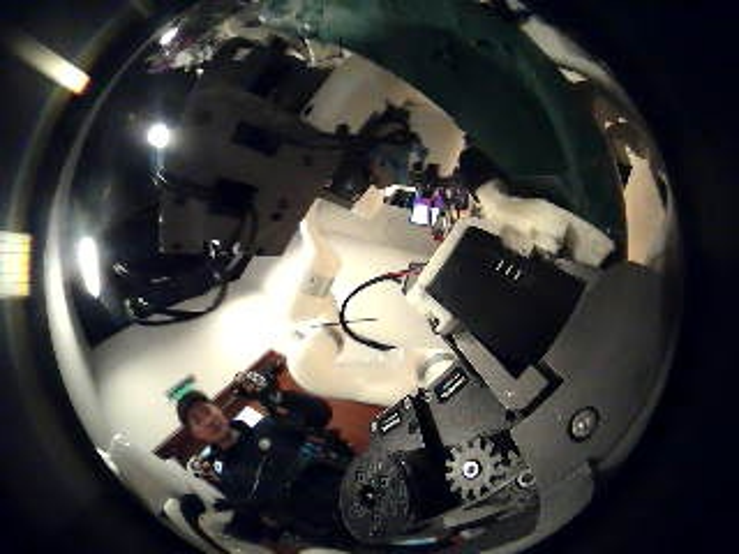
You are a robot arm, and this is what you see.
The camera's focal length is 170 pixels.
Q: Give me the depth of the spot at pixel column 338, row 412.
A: 1.17 m
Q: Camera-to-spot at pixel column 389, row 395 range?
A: 0.32 m
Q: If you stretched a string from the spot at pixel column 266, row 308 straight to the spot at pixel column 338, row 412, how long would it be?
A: 1.59 m
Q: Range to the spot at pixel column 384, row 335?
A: 2.13 m
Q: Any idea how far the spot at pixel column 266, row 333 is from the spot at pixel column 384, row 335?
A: 1.44 m
